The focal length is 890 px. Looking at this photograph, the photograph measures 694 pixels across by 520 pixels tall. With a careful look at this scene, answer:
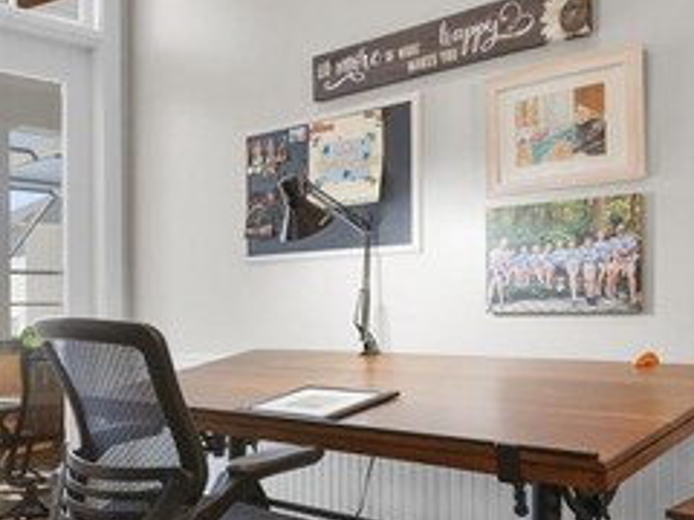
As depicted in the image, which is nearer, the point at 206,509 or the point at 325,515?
the point at 206,509

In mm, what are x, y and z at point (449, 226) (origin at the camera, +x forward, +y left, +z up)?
(2901, -288, 92)

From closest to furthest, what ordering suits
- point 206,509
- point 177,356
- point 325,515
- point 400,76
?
point 206,509 < point 325,515 < point 400,76 < point 177,356

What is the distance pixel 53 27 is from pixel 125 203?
790 mm

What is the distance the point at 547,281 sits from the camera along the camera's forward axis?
268cm

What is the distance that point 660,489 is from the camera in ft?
8.09

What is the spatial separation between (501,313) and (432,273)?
27 centimetres

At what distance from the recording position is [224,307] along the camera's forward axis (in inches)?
138

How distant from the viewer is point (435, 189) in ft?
9.63

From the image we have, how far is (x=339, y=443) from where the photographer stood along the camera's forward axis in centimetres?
196

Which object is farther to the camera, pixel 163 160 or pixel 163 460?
pixel 163 160

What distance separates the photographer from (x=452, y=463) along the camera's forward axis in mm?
1784

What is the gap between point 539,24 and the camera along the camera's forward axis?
2.75 m

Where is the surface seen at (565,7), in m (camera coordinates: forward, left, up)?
(2.70, -0.55, 0.67)

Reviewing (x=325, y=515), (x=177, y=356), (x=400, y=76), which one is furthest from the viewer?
(x=177, y=356)

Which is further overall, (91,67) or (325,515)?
(91,67)

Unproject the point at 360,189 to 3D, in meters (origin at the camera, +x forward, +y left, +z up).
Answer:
(3.09, -0.02, 0.23)

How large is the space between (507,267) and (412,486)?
74cm

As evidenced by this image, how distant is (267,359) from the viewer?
299 cm

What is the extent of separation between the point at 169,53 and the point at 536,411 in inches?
95.6

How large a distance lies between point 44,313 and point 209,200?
33.0 inches

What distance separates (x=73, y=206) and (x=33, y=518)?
134cm

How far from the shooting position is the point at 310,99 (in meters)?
3.27
